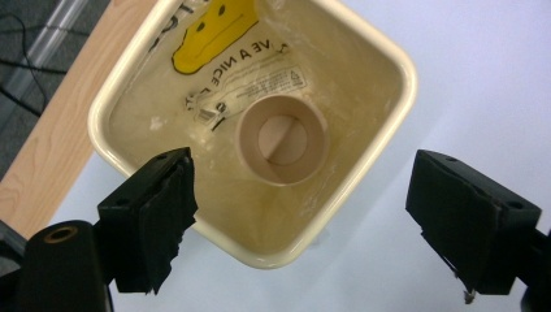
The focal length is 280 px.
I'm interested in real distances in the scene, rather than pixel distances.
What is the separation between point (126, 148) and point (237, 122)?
0.13 metres

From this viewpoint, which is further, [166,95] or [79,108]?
[79,108]

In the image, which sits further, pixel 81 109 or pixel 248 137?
pixel 81 109

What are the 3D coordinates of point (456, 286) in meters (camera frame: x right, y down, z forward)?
(0.193, 0.139, 0.299)

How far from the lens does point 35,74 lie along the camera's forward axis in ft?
3.29

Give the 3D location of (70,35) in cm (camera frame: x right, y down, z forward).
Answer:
(-72.4, -42.6, 98.8)

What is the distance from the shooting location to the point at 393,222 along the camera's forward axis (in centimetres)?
30.3

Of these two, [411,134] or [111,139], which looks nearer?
[111,139]

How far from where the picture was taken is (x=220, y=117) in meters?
0.30

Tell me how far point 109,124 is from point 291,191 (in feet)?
0.55

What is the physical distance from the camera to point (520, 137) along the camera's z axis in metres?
0.29

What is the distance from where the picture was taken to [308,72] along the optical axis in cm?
29.0

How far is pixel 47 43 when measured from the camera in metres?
0.99

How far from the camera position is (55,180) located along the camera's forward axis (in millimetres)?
363

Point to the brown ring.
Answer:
(281, 138)

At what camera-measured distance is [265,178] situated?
0.29 m

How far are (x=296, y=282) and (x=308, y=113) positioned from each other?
187 millimetres

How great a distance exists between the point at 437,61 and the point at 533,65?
9.3 centimetres
